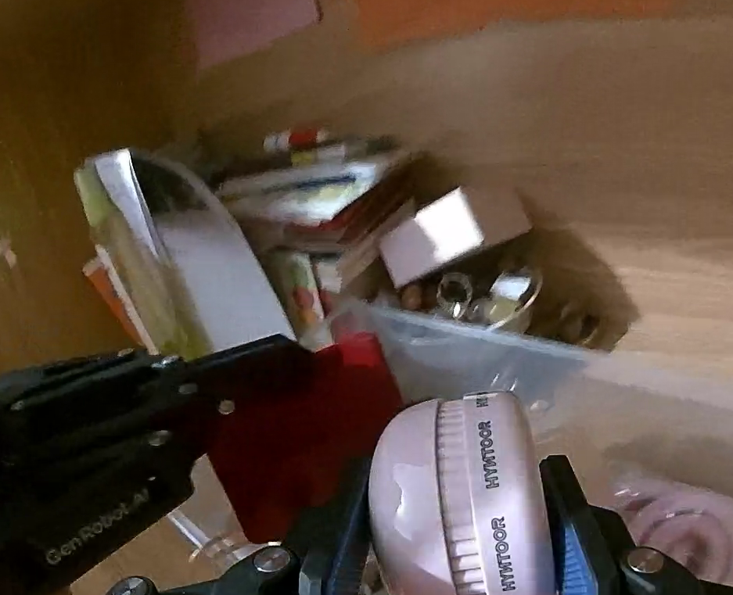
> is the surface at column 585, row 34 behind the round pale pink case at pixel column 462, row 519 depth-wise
yep
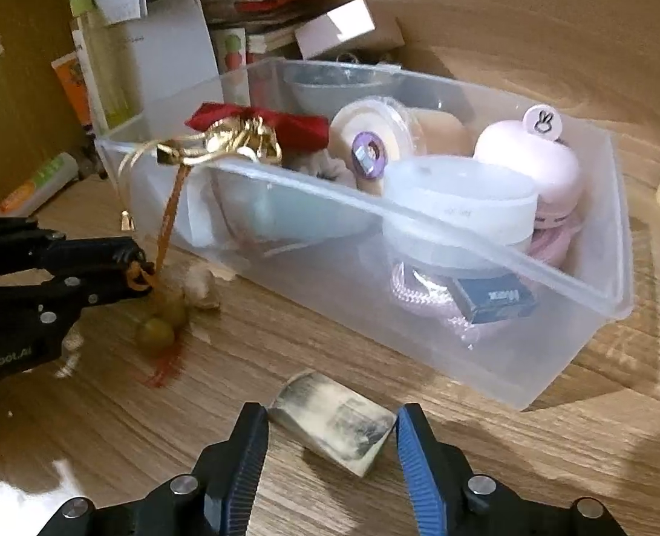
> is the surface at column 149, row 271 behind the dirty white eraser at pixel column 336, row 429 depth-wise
yep
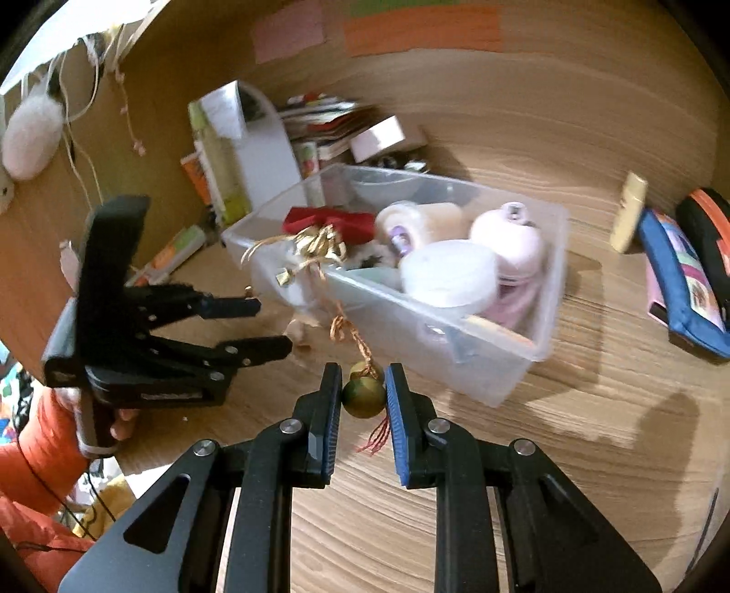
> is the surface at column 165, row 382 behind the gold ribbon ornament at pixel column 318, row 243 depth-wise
nope
